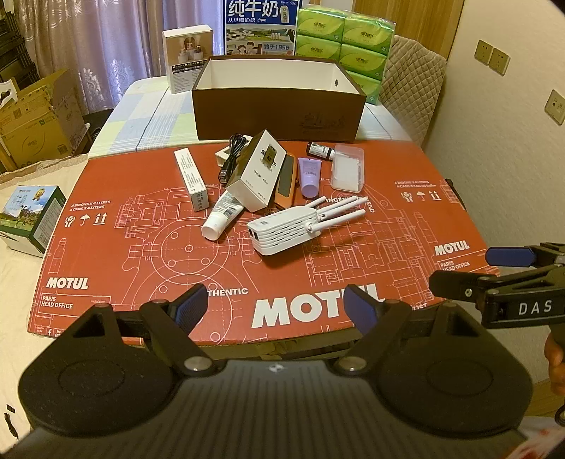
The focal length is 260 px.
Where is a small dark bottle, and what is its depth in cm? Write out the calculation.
Position in the image: (319, 150)
Endpoints: (306, 147), (331, 154)
Size in pixels = √((331 - 306)² + (154 - 147)²) = 26 px
Physical size ≈ 5.1 cm
Depth = focal length × physical size / size in pixels = 260 × 5.1 / 26 = 51.0 cm
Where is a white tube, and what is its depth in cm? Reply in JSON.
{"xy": [222, 217], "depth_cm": 36.9}
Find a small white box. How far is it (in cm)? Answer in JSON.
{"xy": [186, 53], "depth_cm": 58.4}
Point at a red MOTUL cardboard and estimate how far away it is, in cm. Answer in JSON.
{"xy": [141, 254], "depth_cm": 34.6}
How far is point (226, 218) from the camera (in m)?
0.372
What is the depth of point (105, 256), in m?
0.337
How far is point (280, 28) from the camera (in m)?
0.628
